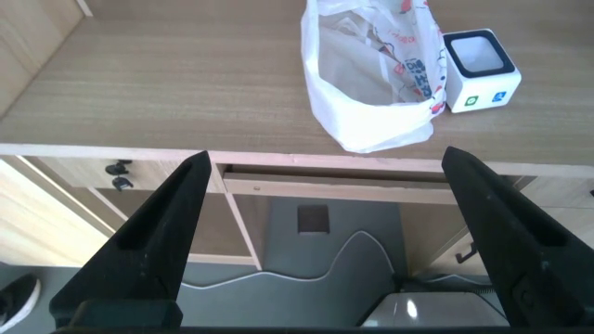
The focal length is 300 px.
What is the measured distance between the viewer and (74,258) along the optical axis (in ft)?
2.788

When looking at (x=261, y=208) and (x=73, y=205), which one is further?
(x=261, y=208)

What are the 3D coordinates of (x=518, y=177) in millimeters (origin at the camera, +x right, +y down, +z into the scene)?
(341, 3, 473)

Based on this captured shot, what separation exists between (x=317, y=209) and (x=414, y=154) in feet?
2.366

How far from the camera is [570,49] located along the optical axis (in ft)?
1.775

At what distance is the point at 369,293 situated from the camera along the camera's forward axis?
0.949 metres

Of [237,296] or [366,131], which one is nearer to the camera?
[366,131]

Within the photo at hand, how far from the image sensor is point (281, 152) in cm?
40.7

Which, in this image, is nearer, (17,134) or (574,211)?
(17,134)

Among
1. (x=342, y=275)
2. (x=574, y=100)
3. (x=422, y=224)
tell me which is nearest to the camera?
(x=574, y=100)

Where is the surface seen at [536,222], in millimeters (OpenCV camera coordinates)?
(68, 13, 87)

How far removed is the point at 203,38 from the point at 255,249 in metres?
0.546

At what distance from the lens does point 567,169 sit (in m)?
0.411

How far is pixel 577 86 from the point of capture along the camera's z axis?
48.9 centimetres

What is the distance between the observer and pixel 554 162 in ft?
1.337

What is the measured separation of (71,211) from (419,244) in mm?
856

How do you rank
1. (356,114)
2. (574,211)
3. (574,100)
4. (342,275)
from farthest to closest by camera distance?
(342,275)
(574,211)
(574,100)
(356,114)

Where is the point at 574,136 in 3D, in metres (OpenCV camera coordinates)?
(0.392, -0.056, 0.433)

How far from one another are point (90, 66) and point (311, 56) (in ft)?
1.276

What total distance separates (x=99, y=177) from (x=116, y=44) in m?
0.239

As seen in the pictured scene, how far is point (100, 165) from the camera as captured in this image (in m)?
0.463

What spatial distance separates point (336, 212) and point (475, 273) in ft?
1.486

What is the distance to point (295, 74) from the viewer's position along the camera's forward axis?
49.5 centimetres
